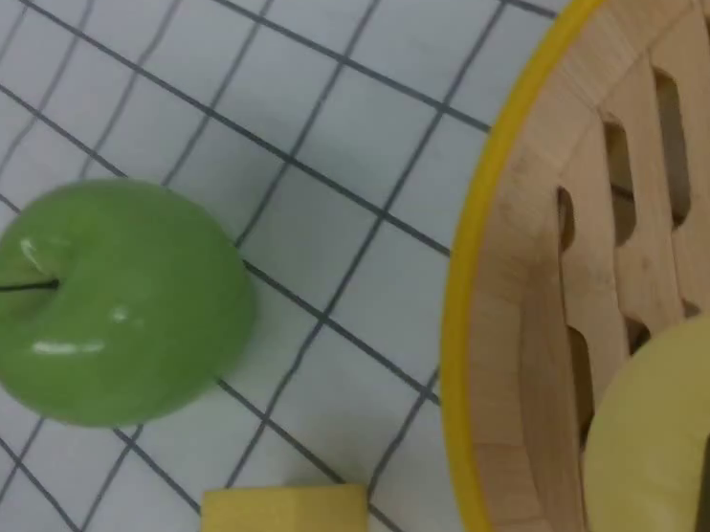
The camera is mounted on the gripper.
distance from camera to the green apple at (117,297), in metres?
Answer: 0.259 metres
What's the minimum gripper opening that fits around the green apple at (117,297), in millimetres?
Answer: 83 millimetres
